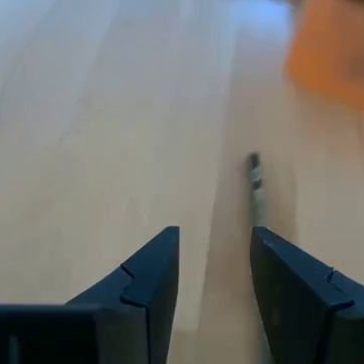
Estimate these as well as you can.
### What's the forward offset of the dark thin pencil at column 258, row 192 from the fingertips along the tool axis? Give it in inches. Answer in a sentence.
The fingertips would come level with the dark thin pencil at column 258, row 192 after a forward move of 3.0 in.

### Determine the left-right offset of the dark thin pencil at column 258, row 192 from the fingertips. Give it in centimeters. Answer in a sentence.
Taken left-right from the claw, the dark thin pencil at column 258, row 192 is located 2.9 cm right.

